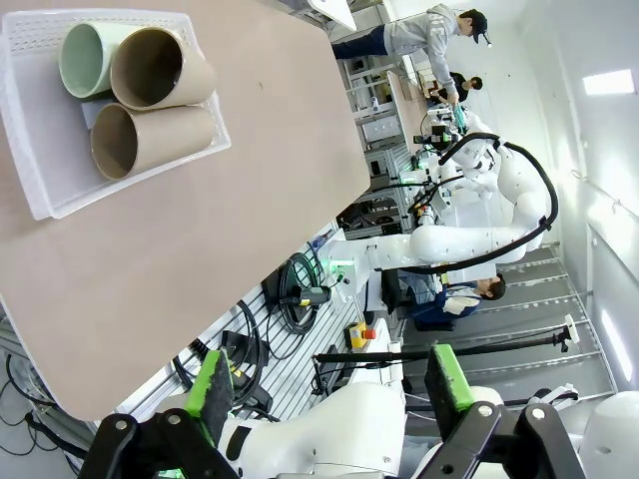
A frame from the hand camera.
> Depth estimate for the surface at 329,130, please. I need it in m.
The depth is 1.010 m.
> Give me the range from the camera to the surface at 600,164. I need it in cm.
Looks like 282.4 cm.
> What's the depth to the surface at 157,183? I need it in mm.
Around 447 mm.
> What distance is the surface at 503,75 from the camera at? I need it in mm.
Close to 4167 mm.
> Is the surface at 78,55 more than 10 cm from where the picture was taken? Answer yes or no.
Yes
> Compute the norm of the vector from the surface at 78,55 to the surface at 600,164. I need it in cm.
About 406.7 cm, straight-line.
